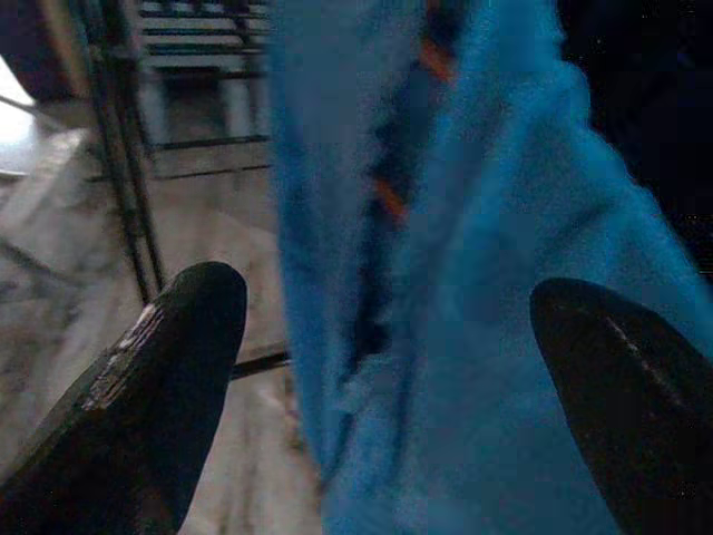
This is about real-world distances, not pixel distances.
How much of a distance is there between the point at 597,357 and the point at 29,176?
1.261m

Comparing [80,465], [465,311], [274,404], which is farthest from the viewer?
[274,404]

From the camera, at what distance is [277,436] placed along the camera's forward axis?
0.772m

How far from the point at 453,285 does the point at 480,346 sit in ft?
0.063

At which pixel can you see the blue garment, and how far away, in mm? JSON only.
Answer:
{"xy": [446, 279], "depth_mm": 127}

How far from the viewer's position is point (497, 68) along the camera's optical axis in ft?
0.316

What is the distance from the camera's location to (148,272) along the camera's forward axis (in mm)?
678

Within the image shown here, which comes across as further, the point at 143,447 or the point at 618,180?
the point at 618,180

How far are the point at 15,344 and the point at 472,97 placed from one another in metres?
1.007

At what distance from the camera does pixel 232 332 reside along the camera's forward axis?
9.1cm

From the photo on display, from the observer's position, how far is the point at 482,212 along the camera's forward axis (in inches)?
4.38

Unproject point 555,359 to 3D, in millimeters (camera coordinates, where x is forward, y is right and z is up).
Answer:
(89, 39, -18)

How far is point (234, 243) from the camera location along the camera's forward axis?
3.370ft

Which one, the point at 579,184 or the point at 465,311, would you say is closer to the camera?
the point at 579,184

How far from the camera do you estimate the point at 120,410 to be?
0.057 m

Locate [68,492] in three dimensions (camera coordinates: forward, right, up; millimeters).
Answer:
(52, -34, -26)

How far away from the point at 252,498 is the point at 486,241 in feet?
2.357

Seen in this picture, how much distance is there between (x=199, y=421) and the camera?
2.96 inches
